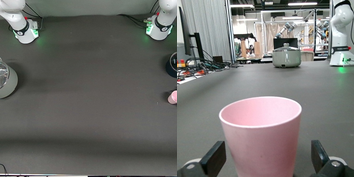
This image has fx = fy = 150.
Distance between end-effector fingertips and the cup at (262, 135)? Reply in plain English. The gap from the gripper tips to the cup at (262, 135) is around 6.7 centimeters.
